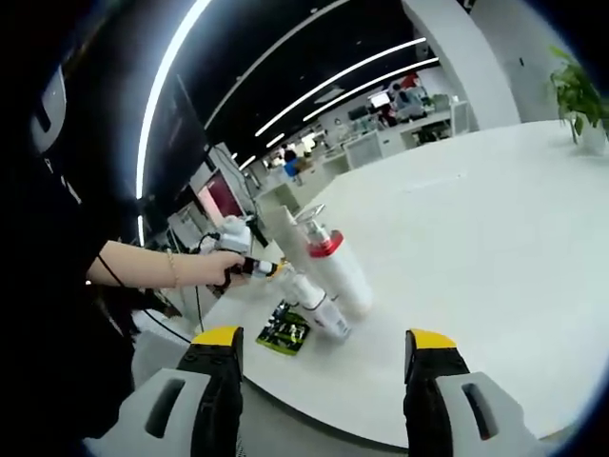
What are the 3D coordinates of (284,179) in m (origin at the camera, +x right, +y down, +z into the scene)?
(-0.566, -0.994, 3.299)

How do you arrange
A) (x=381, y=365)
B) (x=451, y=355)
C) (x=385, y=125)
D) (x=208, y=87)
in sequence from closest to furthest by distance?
(x=451, y=355), (x=381, y=365), (x=208, y=87), (x=385, y=125)

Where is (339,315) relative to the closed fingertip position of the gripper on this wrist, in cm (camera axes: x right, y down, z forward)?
(1.7, 4.3, 11.3)

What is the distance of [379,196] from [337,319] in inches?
19.35

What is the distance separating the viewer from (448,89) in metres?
3.354

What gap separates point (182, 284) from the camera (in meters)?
0.298

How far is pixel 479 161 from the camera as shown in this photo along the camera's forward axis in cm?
44.8

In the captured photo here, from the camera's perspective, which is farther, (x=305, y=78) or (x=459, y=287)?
(x=305, y=78)

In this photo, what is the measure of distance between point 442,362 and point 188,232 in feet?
18.406

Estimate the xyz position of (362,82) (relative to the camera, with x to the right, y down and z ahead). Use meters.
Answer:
(1.201, -4.177, 4.116)

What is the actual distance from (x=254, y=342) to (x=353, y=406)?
23.9 cm

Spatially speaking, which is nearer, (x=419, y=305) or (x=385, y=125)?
(x=419, y=305)

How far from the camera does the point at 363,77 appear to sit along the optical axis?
3953 millimetres

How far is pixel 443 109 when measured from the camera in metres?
2.471

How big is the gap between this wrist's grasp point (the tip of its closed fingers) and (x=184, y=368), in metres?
0.098

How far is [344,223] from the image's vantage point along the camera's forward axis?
593 millimetres

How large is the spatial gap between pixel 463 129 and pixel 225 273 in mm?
2165

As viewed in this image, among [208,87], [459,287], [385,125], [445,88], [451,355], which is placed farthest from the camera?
[445,88]

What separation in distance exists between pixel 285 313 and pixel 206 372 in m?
0.313

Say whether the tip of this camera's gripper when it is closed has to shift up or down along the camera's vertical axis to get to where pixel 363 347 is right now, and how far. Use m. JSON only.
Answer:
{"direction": "down", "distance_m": 0.086}

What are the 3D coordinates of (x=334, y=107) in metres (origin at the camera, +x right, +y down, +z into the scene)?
(0.477, -3.632, 4.728)

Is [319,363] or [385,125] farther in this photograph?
[385,125]

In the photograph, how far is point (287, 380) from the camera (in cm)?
23.1

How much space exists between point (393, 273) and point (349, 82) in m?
5.646

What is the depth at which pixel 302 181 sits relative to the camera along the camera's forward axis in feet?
9.852

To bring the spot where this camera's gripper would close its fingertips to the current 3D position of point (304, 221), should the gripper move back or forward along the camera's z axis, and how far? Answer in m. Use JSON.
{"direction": "forward", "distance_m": 0.096}

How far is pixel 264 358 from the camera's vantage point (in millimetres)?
289
